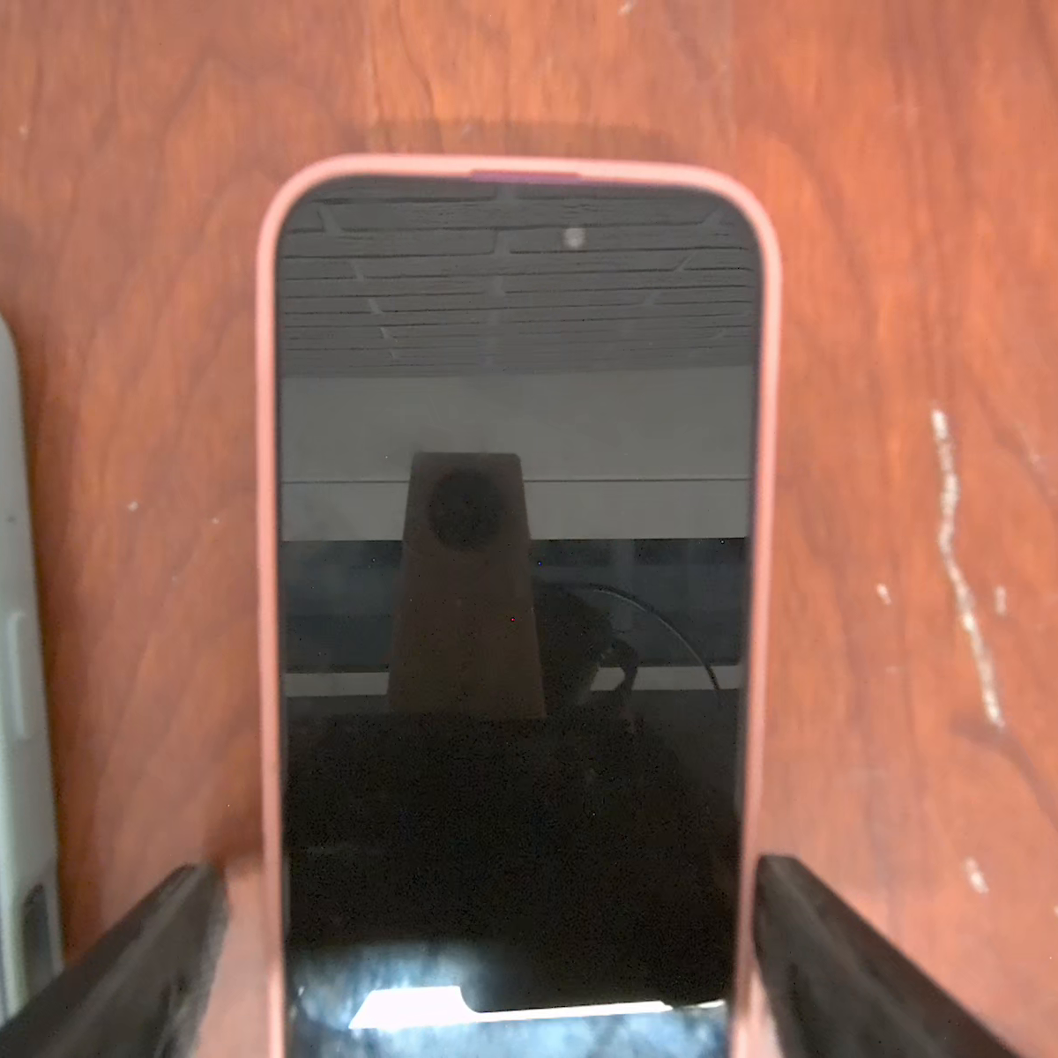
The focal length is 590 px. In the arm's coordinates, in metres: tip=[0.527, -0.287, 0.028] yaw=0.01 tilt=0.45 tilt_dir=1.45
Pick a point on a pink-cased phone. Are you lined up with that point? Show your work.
Pink-cased phone: pixel (448, 167)
Going straight down, the gripper lands at: (494, 875)
Gap right in the image ~ -0.007 m
Gap up in the image ~ 0.102 m
Image right, in the arm's axes = (cos(yaw), sin(yaw)) = (cos(0.01), sin(0.01)) = (1.000, 0.010)
Image up, in the arm's axes = (-sin(yaw), cos(yaw)) = (-0.010, 1.000)
Move = gap right * image right + gap up * image up = -0.007 * (1.000, 0.010) + 0.102 * (-0.010, 1.000) = (-0.008, 0.102) m
Goal = tip + move = (0.527, -0.287) + (-0.008, 0.102) = (0.519, -0.185) m
Distance to move = sqrt((-0.008)**2 + 0.102**2) = 0.102 m
Lined up (within 0.02 m)? 0.102 >= 0.02, so no
